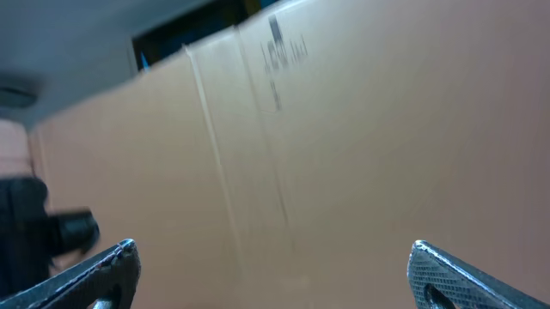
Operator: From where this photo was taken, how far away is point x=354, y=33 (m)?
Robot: Depth: 0.625 metres.
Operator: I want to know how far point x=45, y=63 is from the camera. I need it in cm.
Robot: The camera is 204.2 centimetres from point x=45, y=63.
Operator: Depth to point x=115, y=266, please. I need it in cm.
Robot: Its depth is about 8.1 centimetres.
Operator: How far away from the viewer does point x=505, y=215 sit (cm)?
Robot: Roughly 52.7 centimetres from the viewpoint.
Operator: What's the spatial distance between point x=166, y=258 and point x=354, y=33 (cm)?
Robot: I'd say 74.6 centimetres.
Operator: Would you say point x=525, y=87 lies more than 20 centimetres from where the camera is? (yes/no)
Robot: Yes
